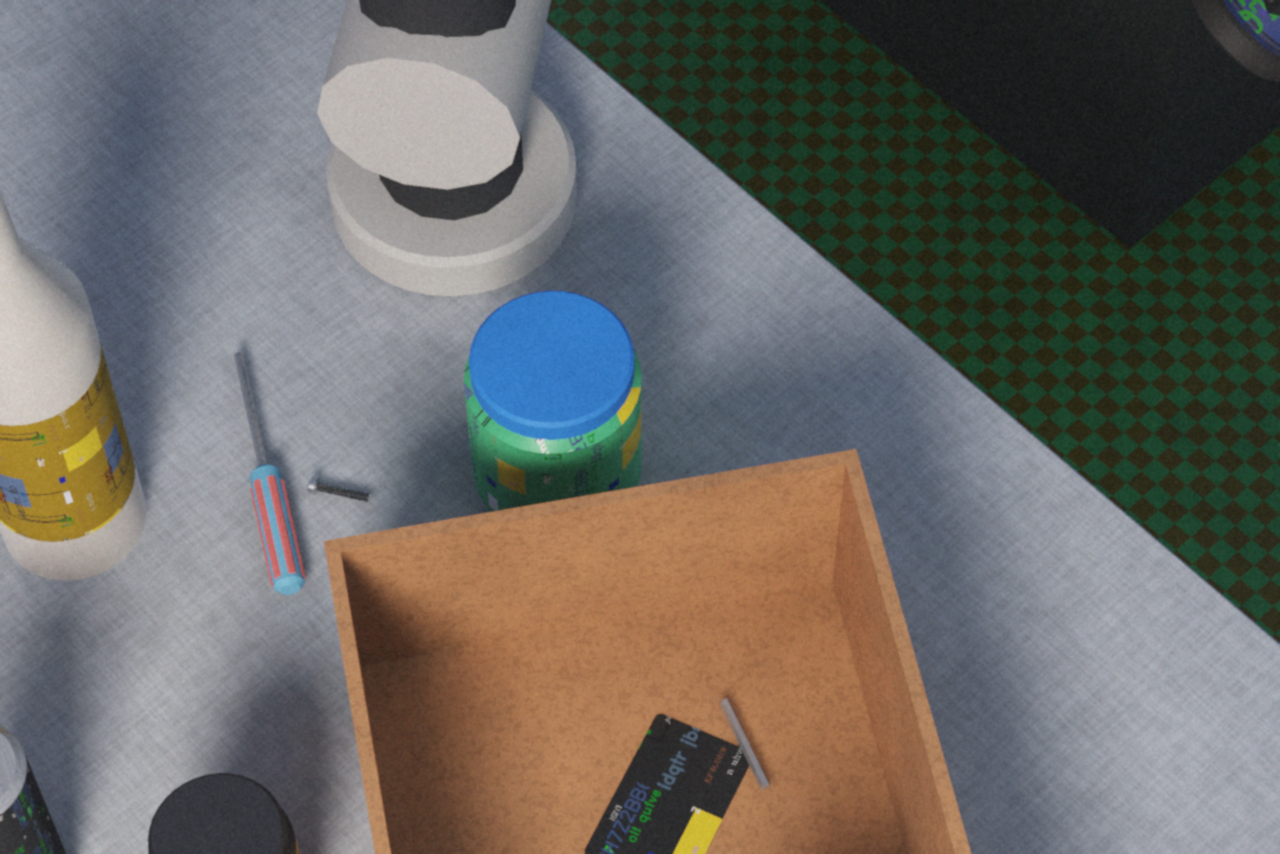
> What's the z-distance of the jar at (552,402) from the camera? Round it. Tell me briefly.
That's 1.4 m.
> What's the as-the-crow-flies distance from the screwdriver at (271,506) to the jar at (552,402)? Round it. Tell me briefly.
It's about 0.2 m.
> Tell me the distance from the viewpoint to pixel (552,10). Round it. Tell me briefly.
It's 2.8 m away.
> So which is further, the screwdriver at (271,506) or pixel (804,93)? Tell me briefly.
The more distant is pixel (804,93).
> If you measured straight from the bolt at (336,490) to pixel (574,507) with a ruler, what would you get? Round it. Tell me briefly.
They're about 0.2 m apart.
> Which object lies further away from the lens, pixel (727,585) or pixel (1114,400)? Tell me briefly.
Pixel (1114,400) lies farther out.
> How far from the camera would you say the bolt at (336,490) is? Round it. Tell me briefly.
1.5 m or so.
